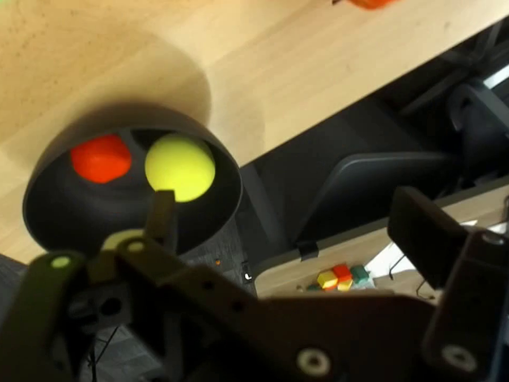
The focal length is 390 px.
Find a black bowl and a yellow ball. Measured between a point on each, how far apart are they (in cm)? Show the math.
Black bowl: at (78, 210), depth: about 34.9 cm
Yellow ball: at (179, 158), depth: about 30.5 cm
Offset in the image plane: about 10.5 cm
Depth offset = 34.9 - 30.5 = 4.4 cm
Straight-line distance = sqrt(offset in the image plane^2 + depth offset^2) = sqrt(10.5^2 + 4.4^2) = 11.4 cm
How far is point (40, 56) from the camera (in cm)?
26.5
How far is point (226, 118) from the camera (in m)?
0.35
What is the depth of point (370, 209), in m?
1.43
